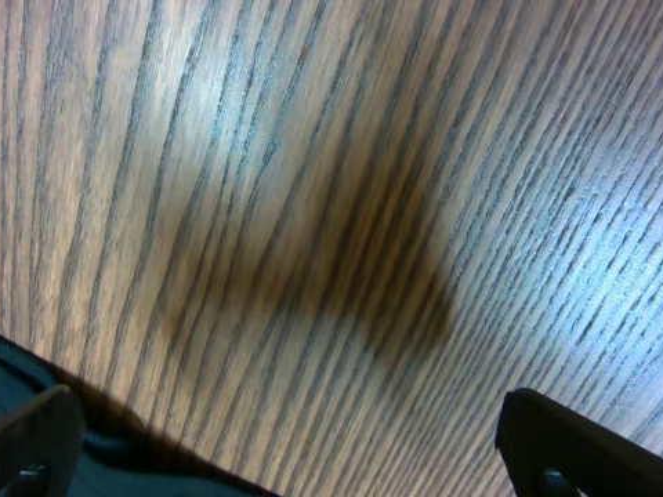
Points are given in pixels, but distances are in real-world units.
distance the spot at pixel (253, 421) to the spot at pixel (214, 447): 0.02 meters.
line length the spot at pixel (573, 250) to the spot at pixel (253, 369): 0.09 meters.
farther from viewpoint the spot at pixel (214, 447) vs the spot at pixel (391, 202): The spot at pixel (214, 447).
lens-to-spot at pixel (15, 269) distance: 0.12 meters.
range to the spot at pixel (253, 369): 0.13 meters.
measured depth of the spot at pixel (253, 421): 0.13 meters.
